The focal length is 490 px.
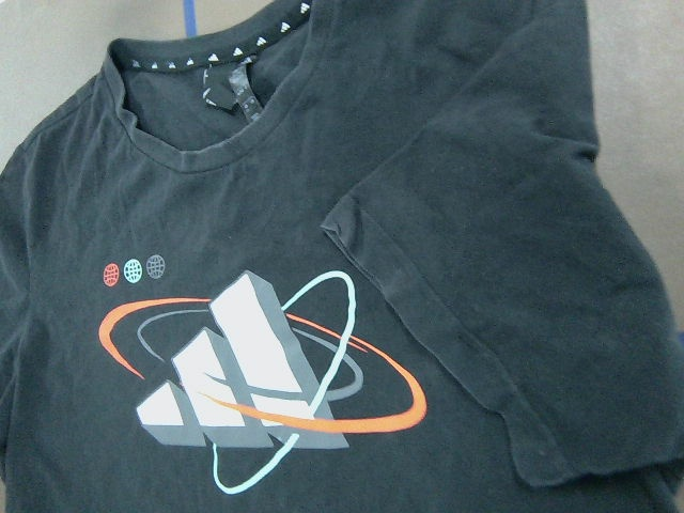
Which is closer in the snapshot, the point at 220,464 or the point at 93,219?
the point at 220,464

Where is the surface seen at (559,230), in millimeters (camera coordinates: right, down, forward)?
(102, -12, 232)

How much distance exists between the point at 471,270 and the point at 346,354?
0.092 metres

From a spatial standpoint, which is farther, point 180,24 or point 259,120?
point 180,24

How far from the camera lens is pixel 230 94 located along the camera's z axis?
13.51 inches

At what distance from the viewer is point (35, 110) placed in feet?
1.457

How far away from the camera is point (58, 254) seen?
41.2 cm

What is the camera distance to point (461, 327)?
0.248 m

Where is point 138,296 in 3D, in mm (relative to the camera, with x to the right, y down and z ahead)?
(-153, 31, 370)

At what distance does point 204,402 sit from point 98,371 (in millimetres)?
104

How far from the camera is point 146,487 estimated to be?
0.349m

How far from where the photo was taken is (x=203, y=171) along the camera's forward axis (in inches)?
13.70

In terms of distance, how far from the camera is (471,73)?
0.907 ft

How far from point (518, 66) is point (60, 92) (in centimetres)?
38.5

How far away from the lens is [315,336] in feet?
0.999

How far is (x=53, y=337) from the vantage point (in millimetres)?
403

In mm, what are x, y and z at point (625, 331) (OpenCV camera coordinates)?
(121, 33, 212)

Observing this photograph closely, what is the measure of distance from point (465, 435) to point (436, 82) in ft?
0.643

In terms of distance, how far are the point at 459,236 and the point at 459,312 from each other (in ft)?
0.133

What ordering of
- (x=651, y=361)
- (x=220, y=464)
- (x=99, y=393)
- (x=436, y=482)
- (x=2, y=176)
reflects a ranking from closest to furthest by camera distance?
(x=651, y=361)
(x=436, y=482)
(x=220, y=464)
(x=99, y=393)
(x=2, y=176)

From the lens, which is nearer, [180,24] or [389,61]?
[389,61]

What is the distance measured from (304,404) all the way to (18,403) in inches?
10.12

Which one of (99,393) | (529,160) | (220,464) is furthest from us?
(99,393)
